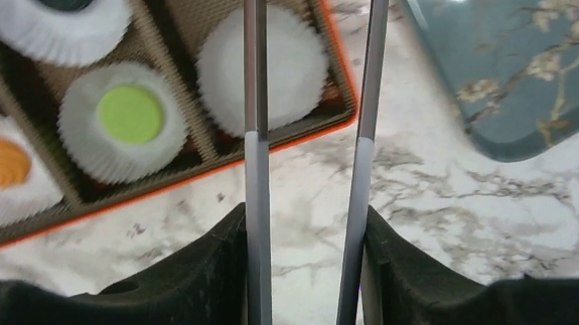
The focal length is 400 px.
Operator: Using clock directions with 12 straight ahead, is the teal floral tray near column 525, row 4 nearer 9 o'clock or 3 o'clock for someone in front of the camera facing it?
Robot: 9 o'clock
Operator: If the robot kept only the left half of the image, would the orange swirl cookie still be visible?
Robot: yes
